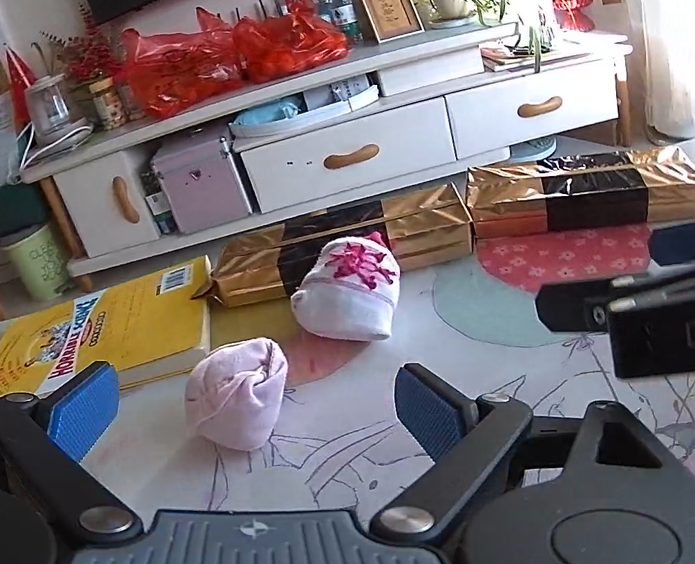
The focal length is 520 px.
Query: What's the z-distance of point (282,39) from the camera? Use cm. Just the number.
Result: 116.8
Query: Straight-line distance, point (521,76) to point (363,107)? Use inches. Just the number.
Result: 17.4
